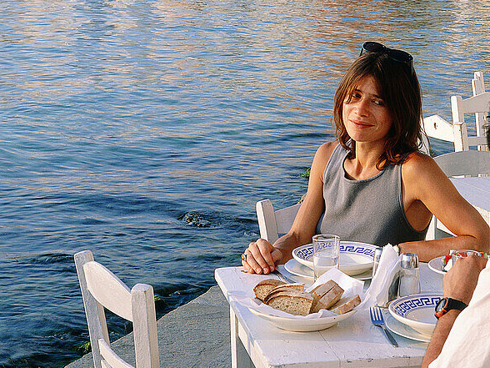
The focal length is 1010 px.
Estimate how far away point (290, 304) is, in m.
2.369
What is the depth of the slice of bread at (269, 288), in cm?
249.5
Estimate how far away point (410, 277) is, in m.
2.520
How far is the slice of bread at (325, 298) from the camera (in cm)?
237.5
